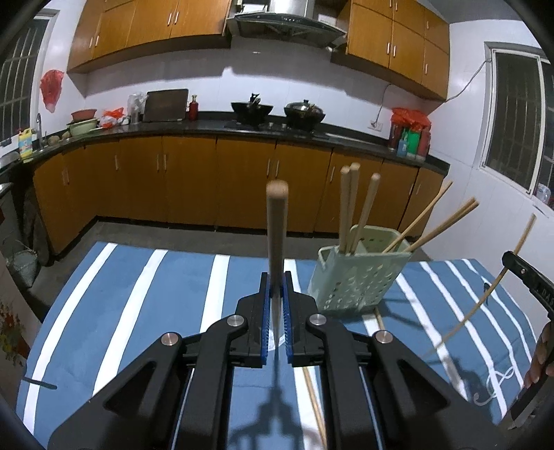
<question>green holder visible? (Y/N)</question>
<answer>Y</answer>
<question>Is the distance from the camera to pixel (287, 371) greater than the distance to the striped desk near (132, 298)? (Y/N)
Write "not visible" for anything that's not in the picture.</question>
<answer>N</answer>
